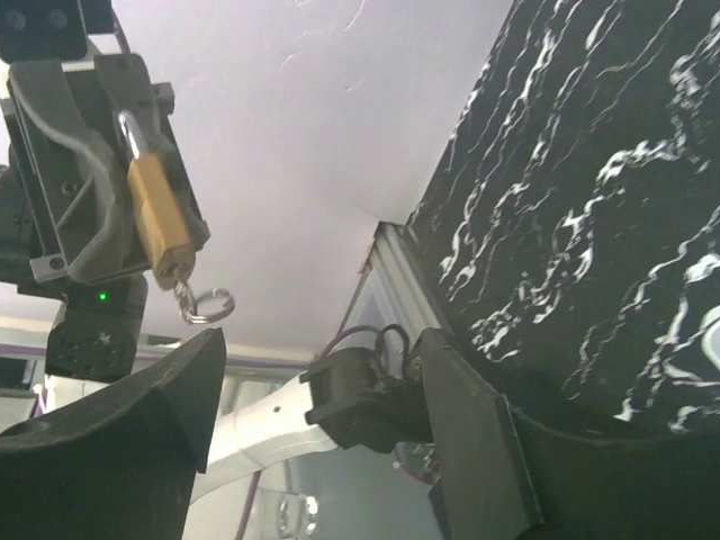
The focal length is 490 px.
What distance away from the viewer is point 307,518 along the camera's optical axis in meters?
0.807

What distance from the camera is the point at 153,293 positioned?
0.730 metres

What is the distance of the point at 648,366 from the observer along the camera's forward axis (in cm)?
32.4

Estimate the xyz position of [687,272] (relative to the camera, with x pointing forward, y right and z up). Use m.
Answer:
(0.310, 0.201, -0.002)

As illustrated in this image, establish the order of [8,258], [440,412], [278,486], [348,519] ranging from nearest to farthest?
[440,412], [8,258], [348,519], [278,486]

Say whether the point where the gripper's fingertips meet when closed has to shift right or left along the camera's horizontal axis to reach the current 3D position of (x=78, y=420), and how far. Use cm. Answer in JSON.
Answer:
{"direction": "left", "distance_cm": 2.8}

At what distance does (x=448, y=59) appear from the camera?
60.7cm

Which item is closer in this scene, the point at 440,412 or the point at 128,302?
the point at 440,412

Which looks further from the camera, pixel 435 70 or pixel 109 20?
pixel 435 70

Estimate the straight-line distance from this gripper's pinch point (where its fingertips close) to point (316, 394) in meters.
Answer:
0.317

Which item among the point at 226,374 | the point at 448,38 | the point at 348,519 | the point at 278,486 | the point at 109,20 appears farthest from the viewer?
the point at 278,486

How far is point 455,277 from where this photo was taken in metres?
0.548

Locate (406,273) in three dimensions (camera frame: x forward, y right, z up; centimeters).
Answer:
(65.7, 6.1, -0.5)

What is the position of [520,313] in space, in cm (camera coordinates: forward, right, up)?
(44.0, 14.1, -3.8)

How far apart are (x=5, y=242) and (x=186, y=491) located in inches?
9.37

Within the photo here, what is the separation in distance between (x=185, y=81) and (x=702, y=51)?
0.494m

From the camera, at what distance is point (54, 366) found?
301 millimetres

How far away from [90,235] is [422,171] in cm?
51.8

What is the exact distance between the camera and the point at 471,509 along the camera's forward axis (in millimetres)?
99

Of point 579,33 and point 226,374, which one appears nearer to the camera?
point 579,33

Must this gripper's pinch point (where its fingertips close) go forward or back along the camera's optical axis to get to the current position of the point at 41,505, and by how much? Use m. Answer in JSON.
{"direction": "back", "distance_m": 0.095}

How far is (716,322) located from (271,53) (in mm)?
499

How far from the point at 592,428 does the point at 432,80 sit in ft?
1.998

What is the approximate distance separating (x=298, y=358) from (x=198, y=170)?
38.1 cm

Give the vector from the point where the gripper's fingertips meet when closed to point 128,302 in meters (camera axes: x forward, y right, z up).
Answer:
(0.168, -0.137, -0.002)

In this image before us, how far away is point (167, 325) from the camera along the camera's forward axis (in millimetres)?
779

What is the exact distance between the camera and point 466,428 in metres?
0.102
